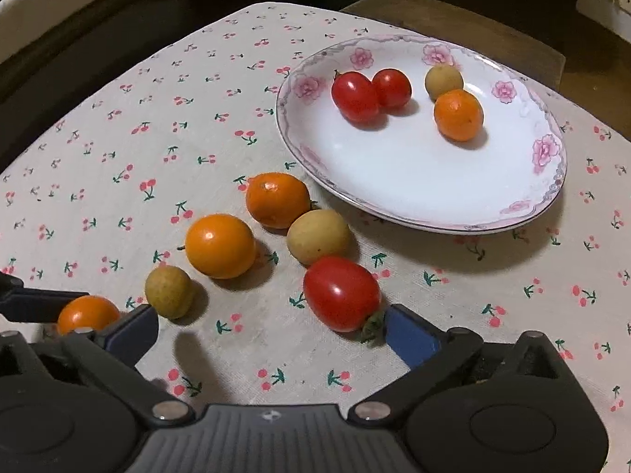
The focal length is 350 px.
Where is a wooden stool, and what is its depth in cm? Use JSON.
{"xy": [435, 19], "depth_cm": 33.2}
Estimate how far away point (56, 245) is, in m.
0.214
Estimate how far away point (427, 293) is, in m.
0.157
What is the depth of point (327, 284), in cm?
14.4
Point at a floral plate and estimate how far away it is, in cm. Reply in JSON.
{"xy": [397, 169], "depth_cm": 19.5}
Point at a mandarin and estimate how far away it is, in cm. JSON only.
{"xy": [458, 112], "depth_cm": 18.1}
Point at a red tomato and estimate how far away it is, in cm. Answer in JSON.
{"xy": [343, 294], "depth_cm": 14.1}
